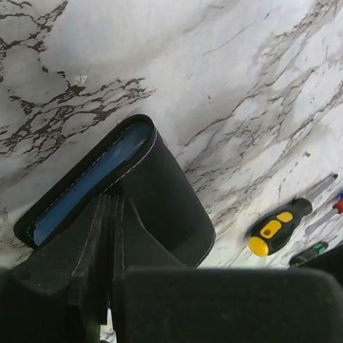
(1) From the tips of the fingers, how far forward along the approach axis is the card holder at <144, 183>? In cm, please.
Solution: Approx. 1.1 centimetres
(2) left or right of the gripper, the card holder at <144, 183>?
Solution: Right
